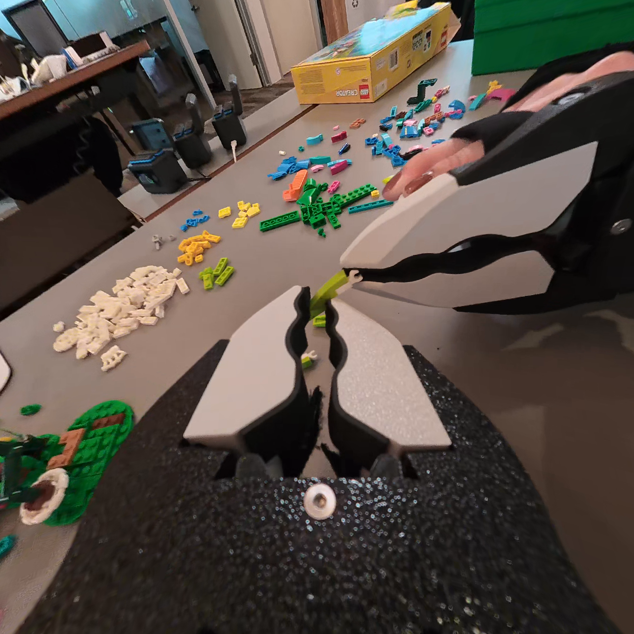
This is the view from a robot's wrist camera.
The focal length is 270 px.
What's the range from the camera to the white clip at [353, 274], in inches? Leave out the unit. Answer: 4.8
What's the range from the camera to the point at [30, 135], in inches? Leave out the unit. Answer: 42.9
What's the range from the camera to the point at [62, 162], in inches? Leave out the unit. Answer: 49.3
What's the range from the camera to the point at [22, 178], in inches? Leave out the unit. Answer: 49.8
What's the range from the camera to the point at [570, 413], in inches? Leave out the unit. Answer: 5.4
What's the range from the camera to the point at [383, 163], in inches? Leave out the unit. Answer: 13.3
